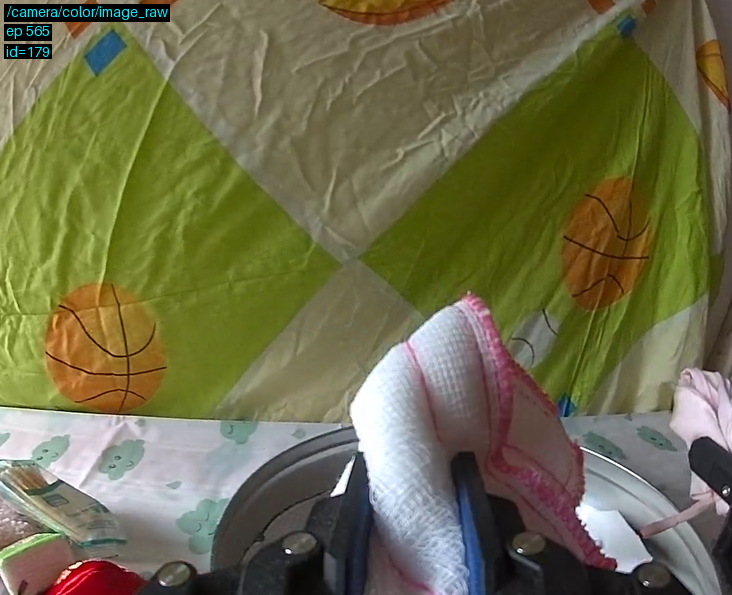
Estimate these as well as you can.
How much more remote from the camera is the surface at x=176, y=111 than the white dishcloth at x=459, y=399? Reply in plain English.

Around 20.3 centimetres, I think.

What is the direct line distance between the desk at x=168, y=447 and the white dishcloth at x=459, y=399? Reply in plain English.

Just about 34.4 centimetres.

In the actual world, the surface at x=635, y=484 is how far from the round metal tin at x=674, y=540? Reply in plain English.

About 5.2 centimetres.

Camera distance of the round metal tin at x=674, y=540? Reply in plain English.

It's 16.2 centimetres away.

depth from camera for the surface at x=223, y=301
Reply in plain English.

36.8 centimetres.

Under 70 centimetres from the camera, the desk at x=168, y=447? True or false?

true

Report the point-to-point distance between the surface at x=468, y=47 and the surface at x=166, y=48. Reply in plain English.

I get 28.4 centimetres.

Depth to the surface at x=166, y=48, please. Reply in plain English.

Close to 30.1 centimetres.

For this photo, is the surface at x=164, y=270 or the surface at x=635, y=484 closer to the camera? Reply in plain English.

Closer: the surface at x=635, y=484

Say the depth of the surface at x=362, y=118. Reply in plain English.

The surface at x=362, y=118 sits about 34.8 centimetres away.

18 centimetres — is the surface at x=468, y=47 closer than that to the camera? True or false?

false

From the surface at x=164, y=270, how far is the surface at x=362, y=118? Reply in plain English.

roughly 22.1 centimetres

